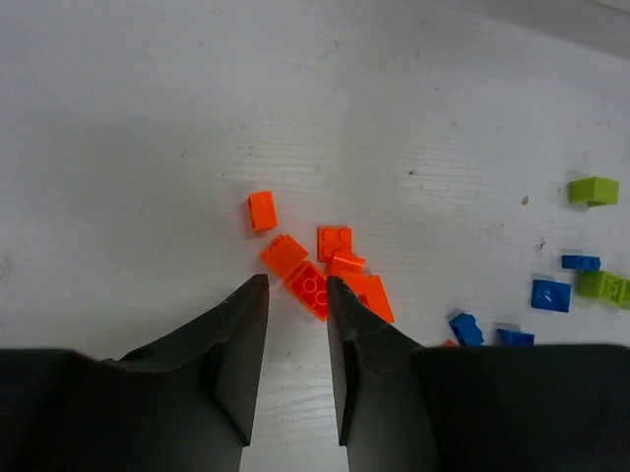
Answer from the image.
If a finger tracing straight across the picture must touch the blue brick at x=581, y=263 before the orange brick at x=283, y=256, does it start from the right or left? Answer: right
In the camera image, which way should you move to go from the blue lego at x=549, y=295 toward the orange brick at x=283, y=256, left or right? Answer: left
To put the blue brick at x=581, y=263 dead centre, is aiming the camera a bit more to the left the correct fix? Answer: no
